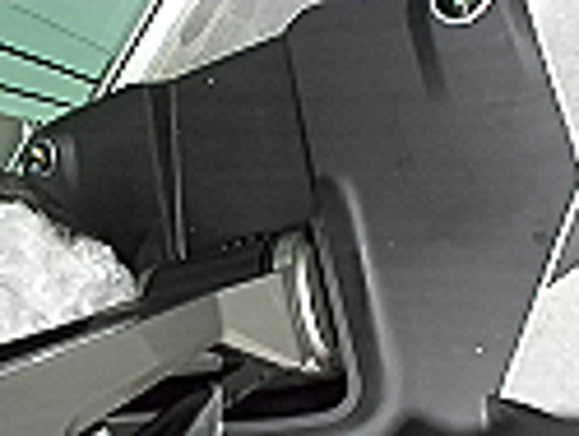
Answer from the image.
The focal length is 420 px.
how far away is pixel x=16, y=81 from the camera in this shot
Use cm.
76.1 centimetres.
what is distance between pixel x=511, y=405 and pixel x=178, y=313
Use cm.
16.9 centimetres.
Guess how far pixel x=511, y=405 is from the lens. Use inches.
3.7 inches.
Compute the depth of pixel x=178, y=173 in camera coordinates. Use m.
0.531 metres.
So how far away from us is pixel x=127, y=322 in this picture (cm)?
20.7 centimetres.
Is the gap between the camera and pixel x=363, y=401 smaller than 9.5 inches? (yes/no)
No.
